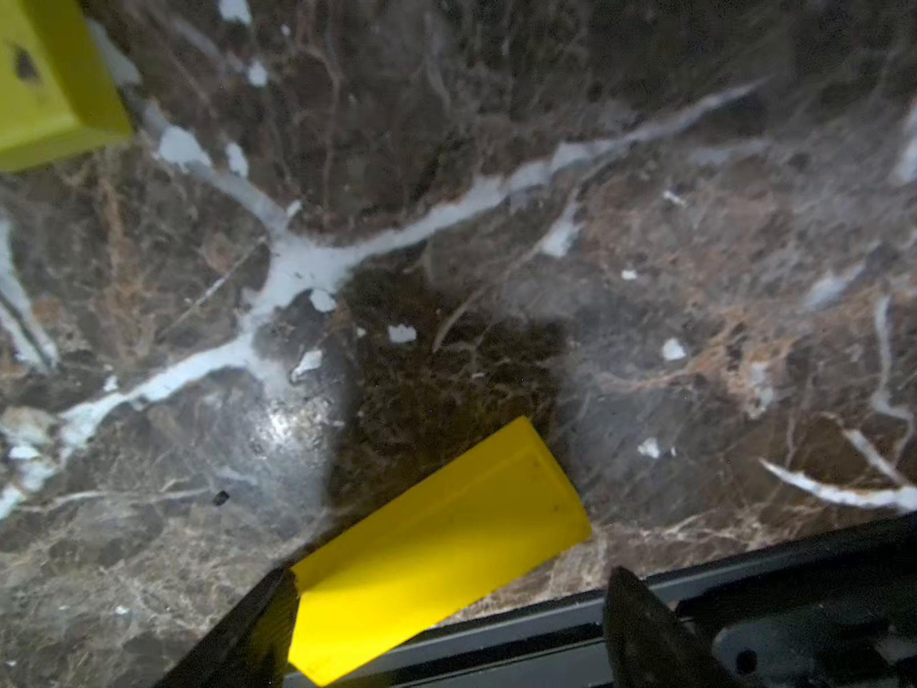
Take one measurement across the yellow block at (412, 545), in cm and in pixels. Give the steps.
True size ≈ 3.2 cm
Edge pixels: (386, 504), (455, 611)
Size in the image = √((455 − 386)² + (611 − 504)²) = 127 px
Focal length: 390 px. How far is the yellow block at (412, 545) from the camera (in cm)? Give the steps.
Depth = focal length × true size ÷ size in the image = 390 × 3.2 ÷ 127 = 9.8 cm
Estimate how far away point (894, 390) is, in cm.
10.1
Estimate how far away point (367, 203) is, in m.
0.08
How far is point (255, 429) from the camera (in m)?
0.10
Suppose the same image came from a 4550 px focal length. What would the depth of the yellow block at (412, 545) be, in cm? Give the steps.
Depth = focal length × true size ÷ size in the image = 4550 × 3.2 ÷ 127 = 114.6 cm
